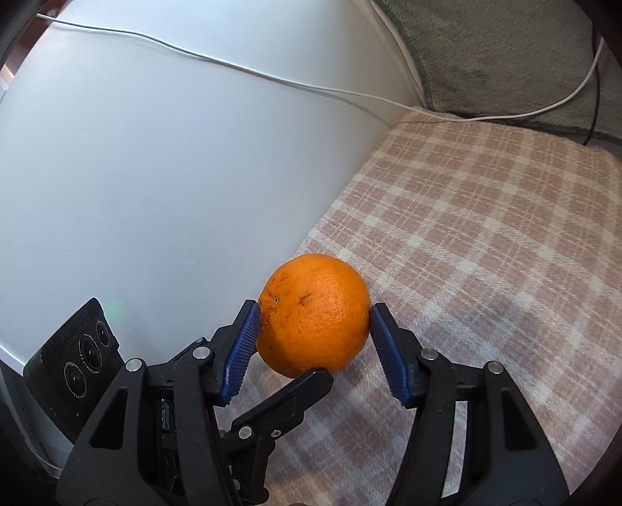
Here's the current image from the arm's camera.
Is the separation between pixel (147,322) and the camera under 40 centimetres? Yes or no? yes
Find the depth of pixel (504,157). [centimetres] 14.8 centimetres
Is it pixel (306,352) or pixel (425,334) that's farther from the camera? pixel (425,334)
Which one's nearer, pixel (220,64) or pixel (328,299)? pixel (328,299)
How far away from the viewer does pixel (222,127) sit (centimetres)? 17.5 centimetres
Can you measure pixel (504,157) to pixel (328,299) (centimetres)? 19.4 centimetres
